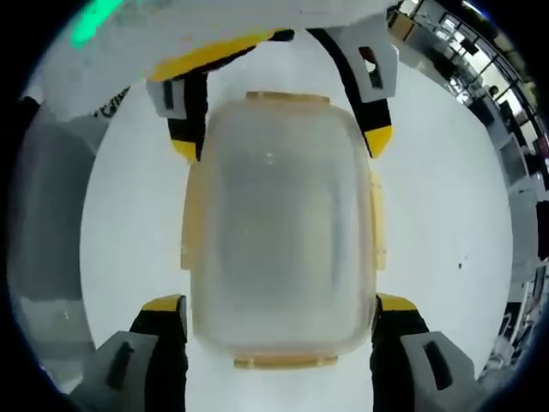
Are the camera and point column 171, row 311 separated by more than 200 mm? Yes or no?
no
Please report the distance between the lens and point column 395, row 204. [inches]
It's 7 in away.
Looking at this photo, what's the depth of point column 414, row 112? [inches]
Roughly 9 in.
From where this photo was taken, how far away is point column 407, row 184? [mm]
Estimated at 187 mm.
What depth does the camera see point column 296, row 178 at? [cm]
The camera is 17 cm from point column 296, row 178.
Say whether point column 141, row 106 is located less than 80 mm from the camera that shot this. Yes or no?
no
